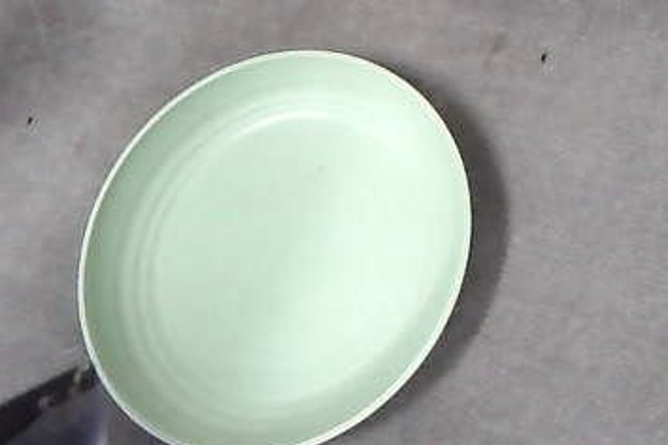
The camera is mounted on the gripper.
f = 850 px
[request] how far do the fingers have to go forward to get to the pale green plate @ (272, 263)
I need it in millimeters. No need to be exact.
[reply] The gripper's remaining advance to be level with the pale green plate is 261 millimeters.
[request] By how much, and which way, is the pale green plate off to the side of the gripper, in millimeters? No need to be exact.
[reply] In the left-right direction, the pale green plate is displaced from the claw by 63 millimeters left.
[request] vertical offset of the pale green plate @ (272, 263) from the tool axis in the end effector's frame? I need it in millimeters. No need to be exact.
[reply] For the arm to point straight at the pale green plate @ (272, 263), its up/down shift in gripper coordinates is 94 millimeters down.
